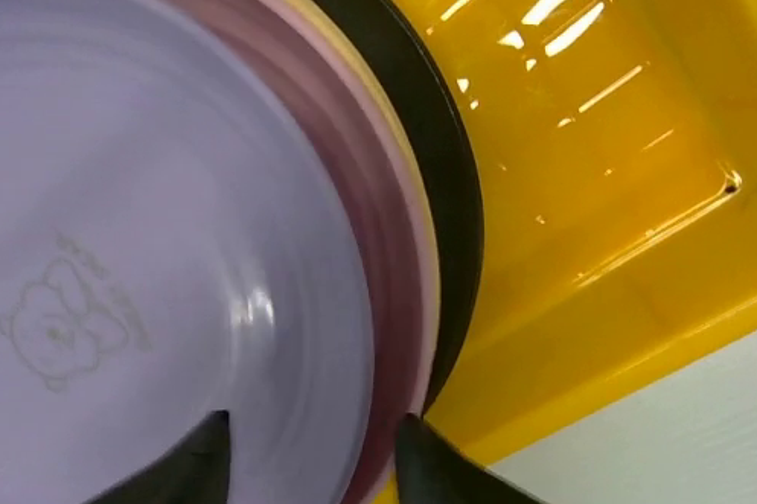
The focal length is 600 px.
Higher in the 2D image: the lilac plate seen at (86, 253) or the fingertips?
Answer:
The lilac plate seen at (86, 253)
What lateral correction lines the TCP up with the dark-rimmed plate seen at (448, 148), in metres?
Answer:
Right: 0.042 metres
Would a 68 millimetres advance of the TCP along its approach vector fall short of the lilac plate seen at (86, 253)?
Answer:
No
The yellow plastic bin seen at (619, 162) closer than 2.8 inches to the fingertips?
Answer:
No
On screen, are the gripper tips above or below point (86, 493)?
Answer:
Above
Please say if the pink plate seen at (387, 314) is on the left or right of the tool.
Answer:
Right
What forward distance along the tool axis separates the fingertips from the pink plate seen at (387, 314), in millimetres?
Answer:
25 millimetres
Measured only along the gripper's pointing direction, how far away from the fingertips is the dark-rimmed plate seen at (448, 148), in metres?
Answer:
0.082 metres
